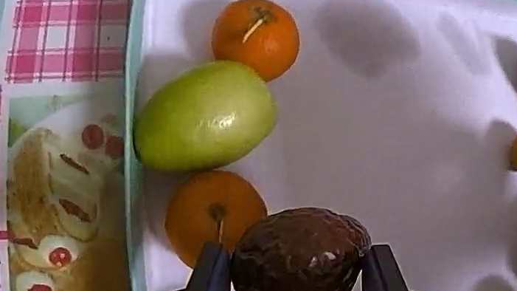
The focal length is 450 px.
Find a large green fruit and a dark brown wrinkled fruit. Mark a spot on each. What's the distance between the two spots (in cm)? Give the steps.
Large green fruit: at (203, 117), depth: about 15.0 cm
Dark brown wrinkled fruit: at (299, 266), depth: about 10.8 cm
Gap in the image plane: about 5.0 cm
Depth gap = 15.0 - 10.8 = 4.2 cm
Distance = sqrt(gap in the image plane^2 + depth gap^2) = sqrt(5.0^2 + 4.2^2) = 6.5 cm
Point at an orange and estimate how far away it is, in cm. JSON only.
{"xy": [213, 216], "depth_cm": 14.7}
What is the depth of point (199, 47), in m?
0.196
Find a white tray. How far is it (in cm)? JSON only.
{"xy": [431, 133], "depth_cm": 22.3}
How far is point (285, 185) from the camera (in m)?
0.189
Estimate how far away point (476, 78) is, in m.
0.246
